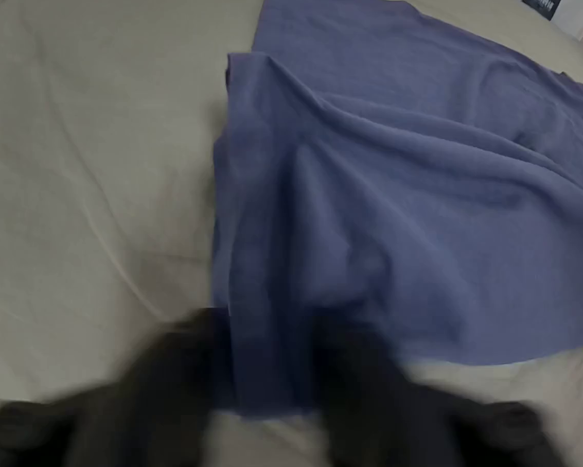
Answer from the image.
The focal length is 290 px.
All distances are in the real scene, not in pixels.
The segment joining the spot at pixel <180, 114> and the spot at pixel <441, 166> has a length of 0.190 meters.
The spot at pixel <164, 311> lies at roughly 0.129 meters from the camera.
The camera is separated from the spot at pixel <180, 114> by 0.164 meters.
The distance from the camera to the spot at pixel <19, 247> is 0.120 meters.
